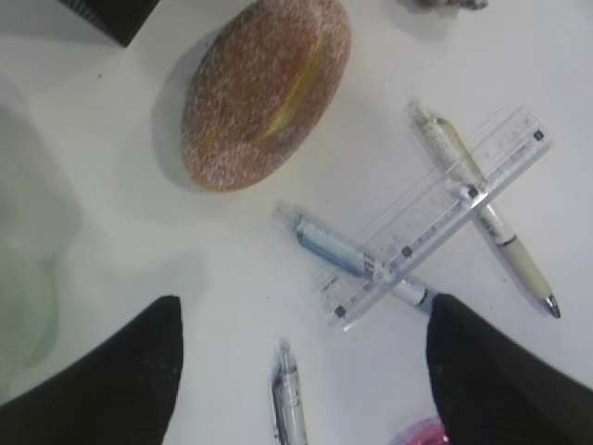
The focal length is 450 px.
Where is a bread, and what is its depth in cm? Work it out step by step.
Location: (264, 83)
Opposite edges: (208, 53), (315, 124)
Apparent size = sqrt((315 - 208)^2 + (124 - 53)^2) = 128 px
Actual size: about 5.8 cm
Depth = focal length * actual size / apparent size = 450 * 5.8 / 128 = 20.4 cm
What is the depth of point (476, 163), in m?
0.266
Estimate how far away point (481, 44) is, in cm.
27.1
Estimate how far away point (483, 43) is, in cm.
27.1
